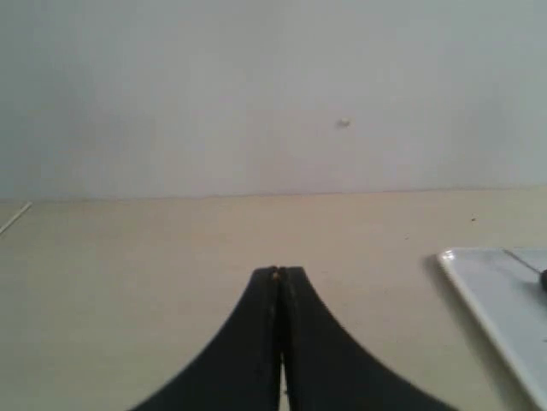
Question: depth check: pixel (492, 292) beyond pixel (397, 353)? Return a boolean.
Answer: True

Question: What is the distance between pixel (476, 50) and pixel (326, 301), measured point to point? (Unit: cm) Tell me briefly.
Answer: Close to 44.3cm.

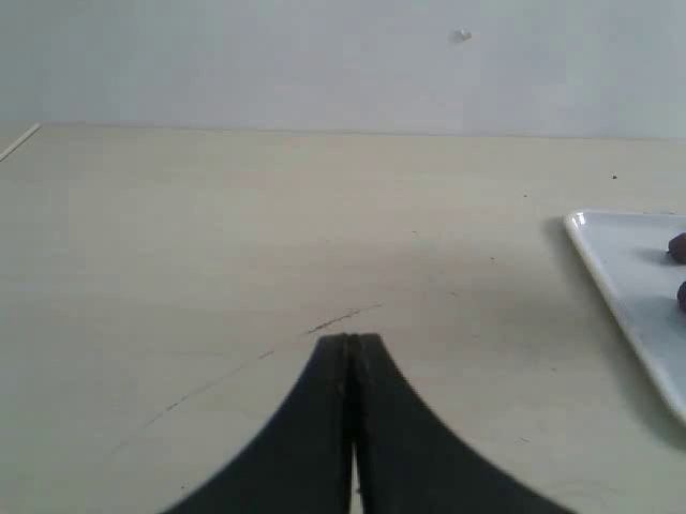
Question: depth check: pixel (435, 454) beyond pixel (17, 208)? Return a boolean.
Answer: False

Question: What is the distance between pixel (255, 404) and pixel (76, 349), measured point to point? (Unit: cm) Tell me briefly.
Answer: Close to 13.4cm.

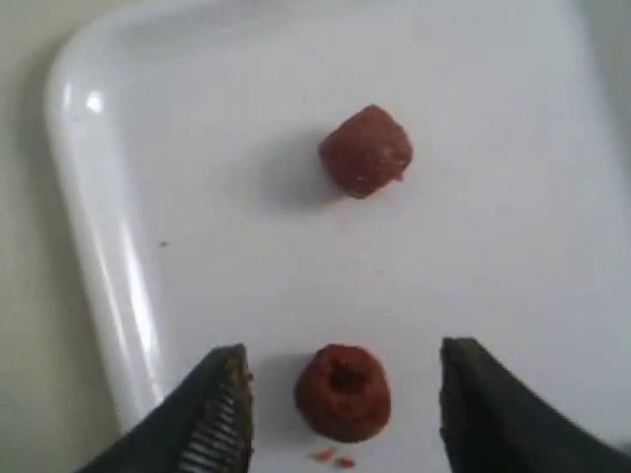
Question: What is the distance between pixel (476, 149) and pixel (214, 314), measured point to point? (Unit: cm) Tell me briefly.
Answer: Close to 10.2cm.

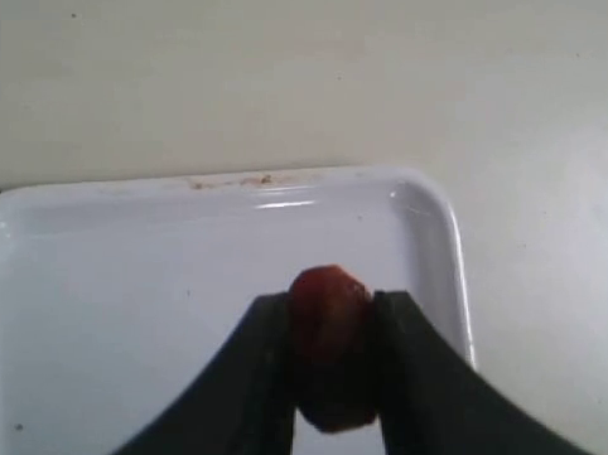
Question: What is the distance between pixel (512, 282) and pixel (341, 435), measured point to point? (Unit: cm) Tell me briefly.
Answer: Close to 10.8cm.

